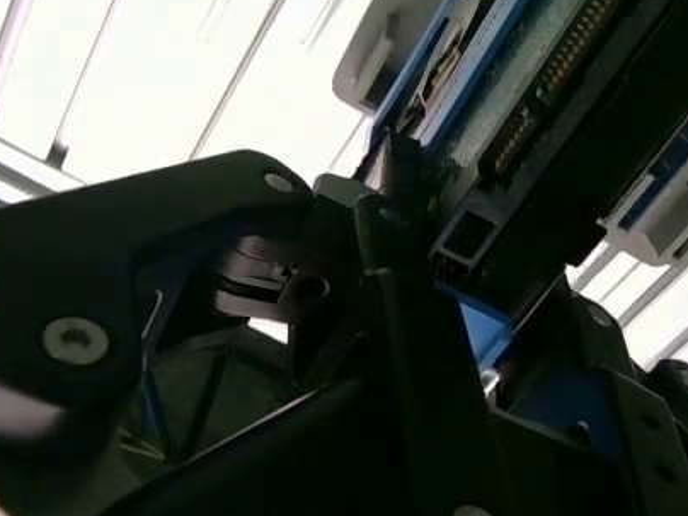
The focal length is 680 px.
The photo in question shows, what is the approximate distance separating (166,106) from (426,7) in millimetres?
141

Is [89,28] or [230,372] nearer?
[89,28]

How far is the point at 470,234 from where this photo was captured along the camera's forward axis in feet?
0.380

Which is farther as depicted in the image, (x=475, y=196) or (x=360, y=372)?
(x=475, y=196)

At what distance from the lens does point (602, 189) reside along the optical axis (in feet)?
0.353

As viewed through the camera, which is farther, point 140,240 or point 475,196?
point 475,196

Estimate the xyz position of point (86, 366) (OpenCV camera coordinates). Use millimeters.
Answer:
(-26, 11, 71)

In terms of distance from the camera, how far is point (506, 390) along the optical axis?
0.429ft

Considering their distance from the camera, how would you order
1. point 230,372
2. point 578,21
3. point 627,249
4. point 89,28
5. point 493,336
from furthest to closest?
point 230,372 → point 627,249 → point 89,28 → point 493,336 → point 578,21

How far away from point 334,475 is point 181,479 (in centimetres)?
1.6

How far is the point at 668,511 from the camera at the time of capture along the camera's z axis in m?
0.080

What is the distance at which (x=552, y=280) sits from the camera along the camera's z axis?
0.386 ft

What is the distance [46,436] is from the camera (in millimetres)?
68

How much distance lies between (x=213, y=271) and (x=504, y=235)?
0.049 m

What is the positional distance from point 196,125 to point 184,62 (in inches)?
1.29

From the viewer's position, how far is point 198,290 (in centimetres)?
10.9

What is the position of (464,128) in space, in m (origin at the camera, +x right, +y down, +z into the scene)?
(0.024, -0.026, 0.132)

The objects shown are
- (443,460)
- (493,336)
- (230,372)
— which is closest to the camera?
(443,460)

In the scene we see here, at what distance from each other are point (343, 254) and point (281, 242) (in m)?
0.011

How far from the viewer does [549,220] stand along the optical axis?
0.367ft

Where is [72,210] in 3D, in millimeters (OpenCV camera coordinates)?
(-34, -6, 89)

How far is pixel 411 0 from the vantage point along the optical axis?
0.298 meters

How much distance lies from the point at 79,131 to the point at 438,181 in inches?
11.06
